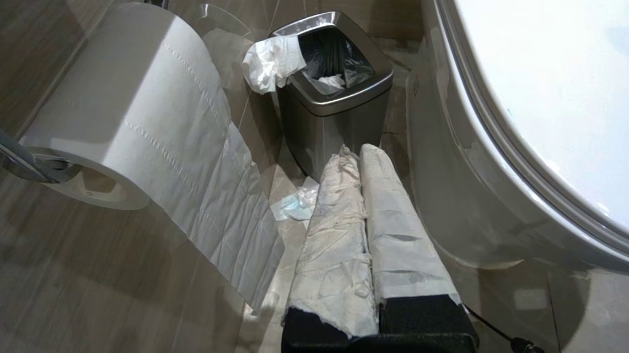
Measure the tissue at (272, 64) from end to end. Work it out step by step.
Actual size ≈ 10.4 cm
Endpoints: (244, 73), (302, 55)
Size in pixels = √((302 − 244)² + (73 − 55)²) = 61 px
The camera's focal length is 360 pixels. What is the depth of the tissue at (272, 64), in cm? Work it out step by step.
Distance from the camera = focal length × actual size / size in pixels = 360 × 10.4 / 61 = 61.4 cm
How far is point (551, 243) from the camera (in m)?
0.373
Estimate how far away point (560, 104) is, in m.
0.362
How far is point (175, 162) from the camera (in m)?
0.214
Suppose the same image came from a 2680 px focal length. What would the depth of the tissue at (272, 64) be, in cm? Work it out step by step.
Distance from the camera = focal length × actual size / size in pixels = 2680 × 10.4 / 61 = 456.9 cm
